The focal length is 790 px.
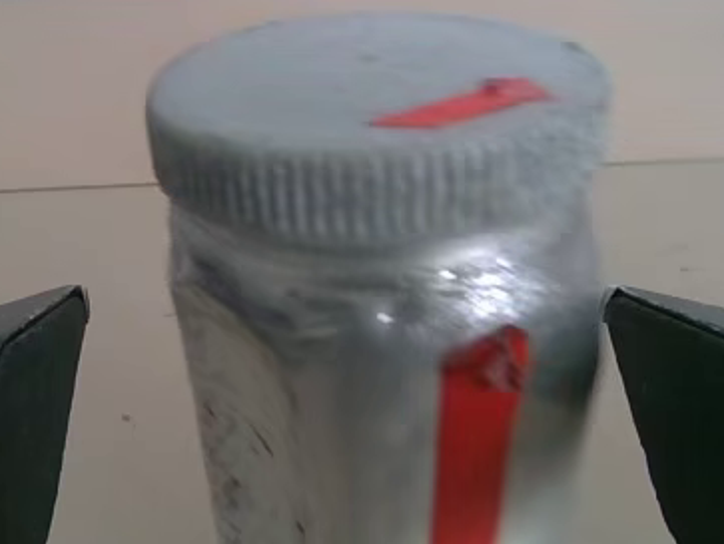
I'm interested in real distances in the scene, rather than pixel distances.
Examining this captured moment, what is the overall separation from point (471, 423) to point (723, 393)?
0.081ft

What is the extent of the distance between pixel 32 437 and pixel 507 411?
1.89 inches

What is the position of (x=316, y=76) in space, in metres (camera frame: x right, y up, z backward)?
(-0.005, 0.020, -0.081)

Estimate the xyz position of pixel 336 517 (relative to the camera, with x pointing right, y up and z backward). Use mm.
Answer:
(-3, -26, -82)

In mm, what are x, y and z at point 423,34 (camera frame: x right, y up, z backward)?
(7, 28, -92)

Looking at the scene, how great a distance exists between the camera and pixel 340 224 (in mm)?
66

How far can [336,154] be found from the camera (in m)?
0.064

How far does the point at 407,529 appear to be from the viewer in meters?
0.082

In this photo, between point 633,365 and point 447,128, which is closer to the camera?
point 447,128

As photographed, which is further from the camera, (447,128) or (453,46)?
(453,46)

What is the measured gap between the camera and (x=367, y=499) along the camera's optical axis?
8.0 cm

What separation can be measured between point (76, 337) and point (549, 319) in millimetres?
57

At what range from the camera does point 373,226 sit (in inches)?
2.60

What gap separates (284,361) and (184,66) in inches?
1.41

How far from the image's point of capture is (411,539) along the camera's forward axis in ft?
0.271

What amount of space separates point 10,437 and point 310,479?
0.098 feet

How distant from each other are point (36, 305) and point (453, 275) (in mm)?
48

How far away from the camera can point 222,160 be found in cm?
6.8

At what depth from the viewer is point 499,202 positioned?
0.069 meters

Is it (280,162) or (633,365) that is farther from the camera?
(633,365)

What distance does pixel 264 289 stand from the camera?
0.233ft
